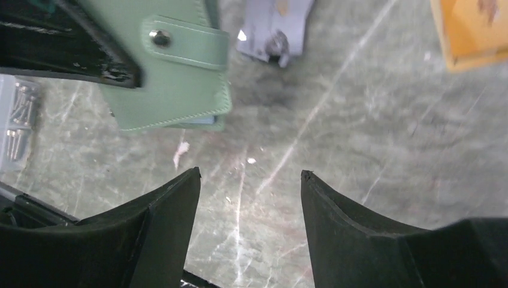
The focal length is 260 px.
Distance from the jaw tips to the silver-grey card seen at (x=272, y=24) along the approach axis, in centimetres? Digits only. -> 15.7
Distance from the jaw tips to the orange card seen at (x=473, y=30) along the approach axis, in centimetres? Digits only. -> 10.5
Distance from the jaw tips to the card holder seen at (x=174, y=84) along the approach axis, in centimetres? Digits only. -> 4.6
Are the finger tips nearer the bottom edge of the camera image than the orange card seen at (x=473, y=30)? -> yes
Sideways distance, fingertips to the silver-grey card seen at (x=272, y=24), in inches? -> 0.7 right
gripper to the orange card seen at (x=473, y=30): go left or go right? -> right
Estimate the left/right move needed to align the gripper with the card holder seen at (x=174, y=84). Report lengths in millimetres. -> 46 left
